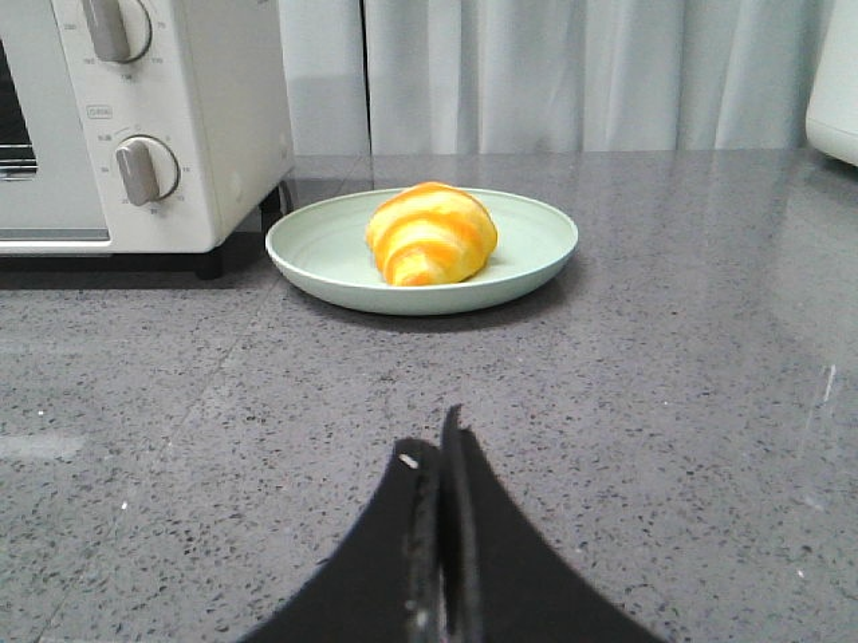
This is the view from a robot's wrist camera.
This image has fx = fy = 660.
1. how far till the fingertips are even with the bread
10.8 inches more.
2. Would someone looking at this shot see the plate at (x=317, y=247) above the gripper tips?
Yes.
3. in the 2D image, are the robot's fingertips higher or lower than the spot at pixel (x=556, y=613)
The robot's fingertips are higher in the 2D image.
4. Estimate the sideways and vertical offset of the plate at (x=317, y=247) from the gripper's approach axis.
Go 3.1 inches left and 2.0 inches down.
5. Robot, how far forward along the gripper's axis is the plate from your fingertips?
Close to 13.3 inches.
